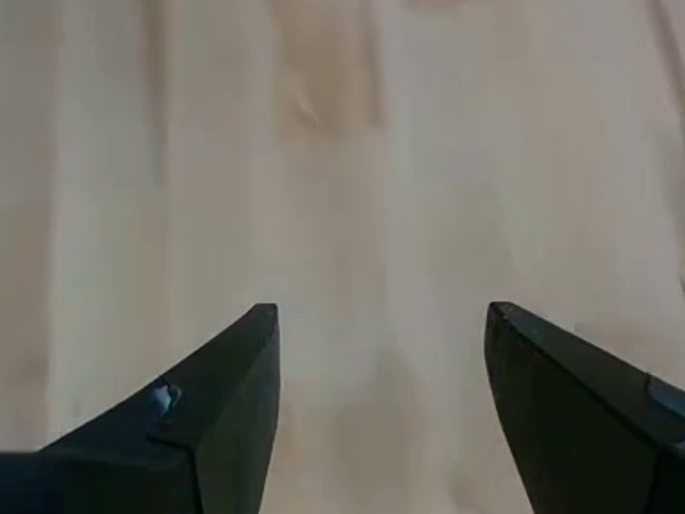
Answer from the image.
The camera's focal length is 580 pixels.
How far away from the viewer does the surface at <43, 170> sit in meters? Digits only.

0.228

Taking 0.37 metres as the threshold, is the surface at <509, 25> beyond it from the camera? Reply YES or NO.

NO

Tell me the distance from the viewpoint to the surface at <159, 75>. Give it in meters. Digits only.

0.228

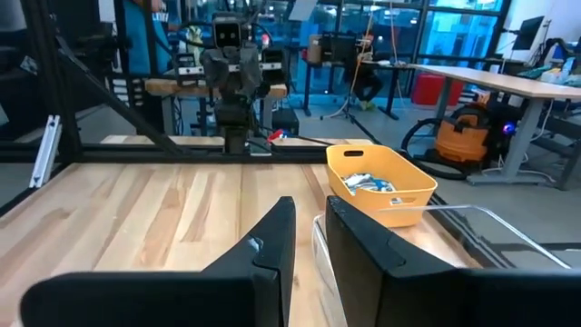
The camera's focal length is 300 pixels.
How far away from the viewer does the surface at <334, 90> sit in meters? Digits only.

4.359

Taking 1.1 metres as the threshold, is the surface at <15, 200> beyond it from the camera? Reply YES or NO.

NO

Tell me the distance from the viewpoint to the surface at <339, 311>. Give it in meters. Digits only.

0.341

